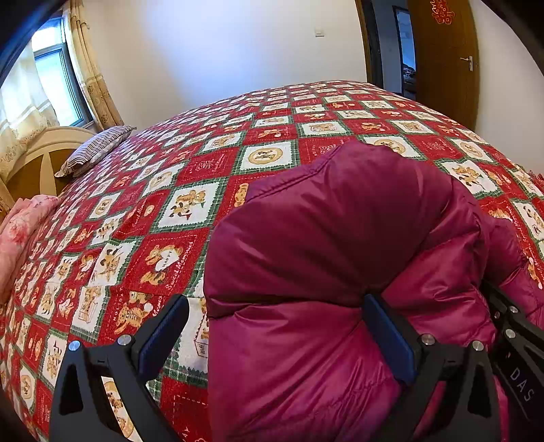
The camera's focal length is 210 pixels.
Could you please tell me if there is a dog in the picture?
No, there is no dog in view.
Which of pixel <196, 67> and the bedspread at <210, 163> is at the greater distance from the camera?
pixel <196, 67>
Can you tell me whether pixel <380, 120> or pixel <235, 68> is closer to the camera?
pixel <380, 120>
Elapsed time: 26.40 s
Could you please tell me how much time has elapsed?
The elapsed time is 26.40 s.
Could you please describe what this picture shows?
A crumpled dark red cloth sits close to the camera between black gripper parts, above a bed with a red, white and green patterned cover, in a room with pale walls, a window and an open door.
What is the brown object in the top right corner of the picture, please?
It is a brown door with a red decoration hanging on it.
